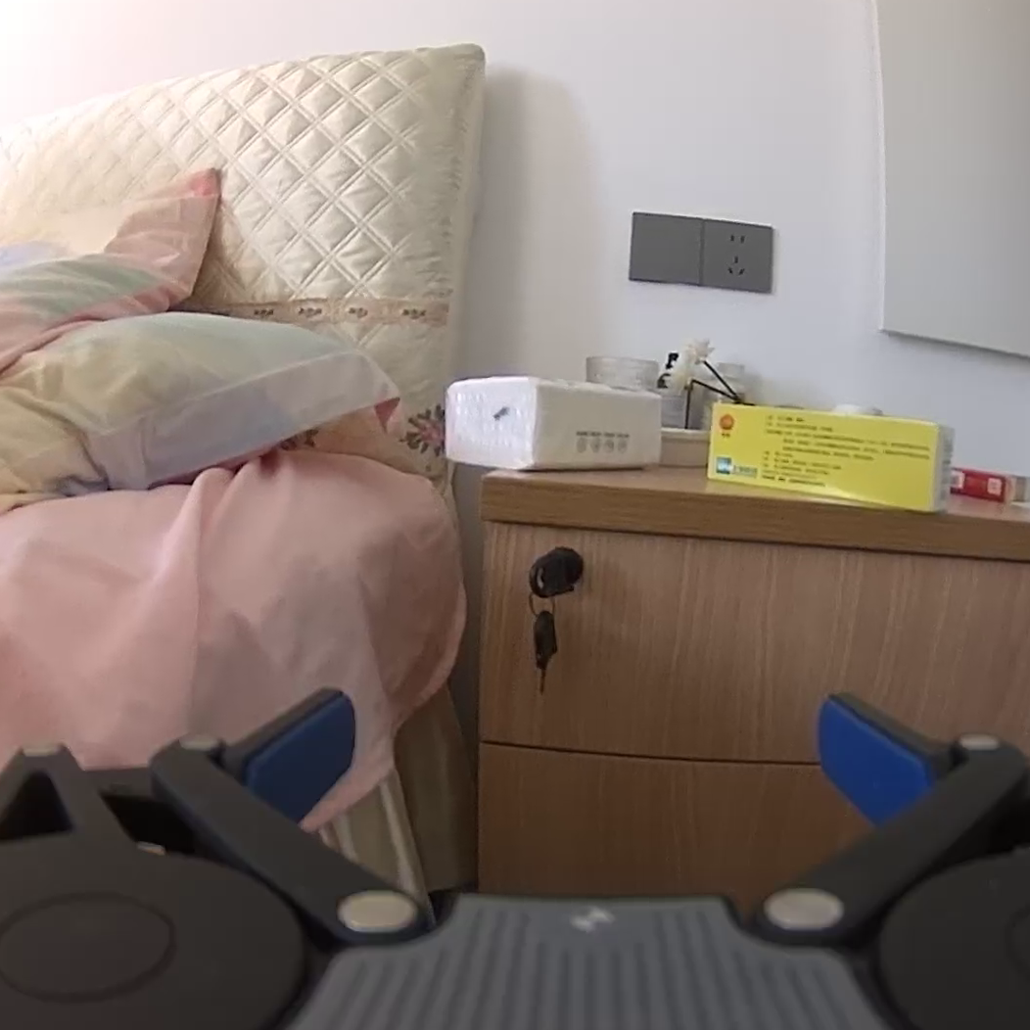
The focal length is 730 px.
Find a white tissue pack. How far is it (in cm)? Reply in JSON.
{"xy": [554, 436], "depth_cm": 45.2}
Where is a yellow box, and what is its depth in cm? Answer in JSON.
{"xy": [827, 456], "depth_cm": 43.0}
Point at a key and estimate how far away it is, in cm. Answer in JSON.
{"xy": [546, 636], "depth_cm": 40.4}
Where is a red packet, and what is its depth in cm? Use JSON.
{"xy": [989, 486], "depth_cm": 53.3}
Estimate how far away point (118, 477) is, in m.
0.36
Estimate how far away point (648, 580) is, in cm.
42.0
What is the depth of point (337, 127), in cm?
66.9
